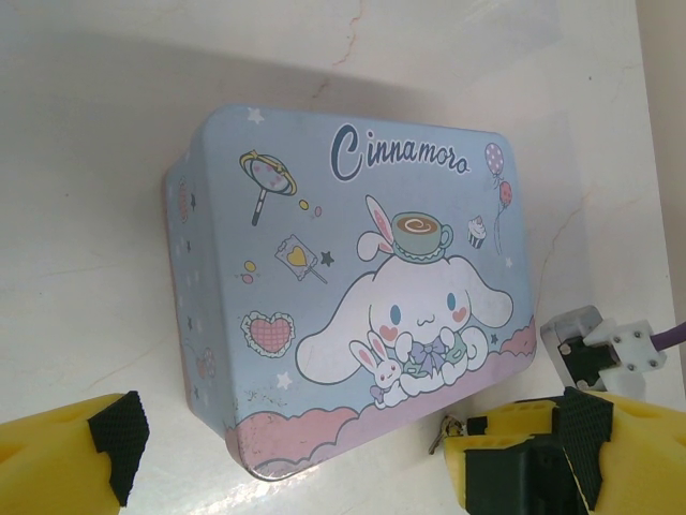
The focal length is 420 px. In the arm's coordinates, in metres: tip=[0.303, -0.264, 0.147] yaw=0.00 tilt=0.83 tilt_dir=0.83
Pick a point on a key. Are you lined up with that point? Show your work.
Key: pixel (442, 435)
Where the gripper would land if lowered straight down: (252, 383)
Gap right in the picture ≈ 0.171 m
Gap up in the picture ≈ -0.061 m
Picture right, in the arm's axes = (cos(yaw), sin(yaw)) = (cos(0.00), sin(0.00)) = (1.000, 0.000)
Picture up, in the arm's axes = (-sin(yaw), cos(yaw)) = (0.000, 1.000)
Move = gap right * picture right + gap up * picture up = 0.171 * (1.000, 0.000) + (-0.061) * (0.000, 1.000) = (0.171, -0.061) m
New position = tip + move = (0.303, -0.264) + (0.171, -0.061) = (0.474, -0.325) m
Distance to move = sqrt(0.171^2 + (-0.061)^2) = 0.182 m
Lined up (within 0.02 m)? 0.182 >= 0.02, so no
